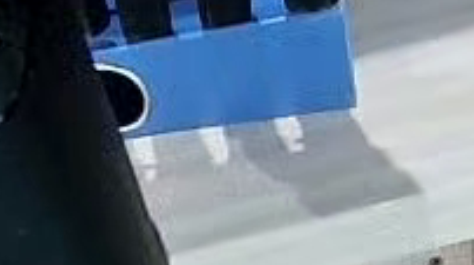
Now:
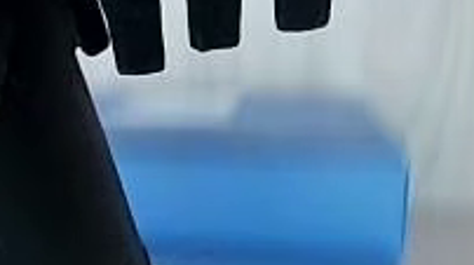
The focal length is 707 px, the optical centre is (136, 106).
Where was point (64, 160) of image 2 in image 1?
on the gripper
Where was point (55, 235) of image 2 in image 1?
on the gripper
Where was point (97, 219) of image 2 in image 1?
on the gripper
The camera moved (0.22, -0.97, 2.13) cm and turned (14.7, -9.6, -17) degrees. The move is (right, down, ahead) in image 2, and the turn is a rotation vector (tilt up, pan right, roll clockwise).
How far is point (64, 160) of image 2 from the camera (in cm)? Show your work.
Match in image 1: it moves with the camera, so can't triangulate
Estimated depth ≈ 6.8 cm
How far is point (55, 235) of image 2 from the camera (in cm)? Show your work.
Match in image 1: it moves with the camera, so can't triangulate
Estimated depth ≈ 6.7 cm
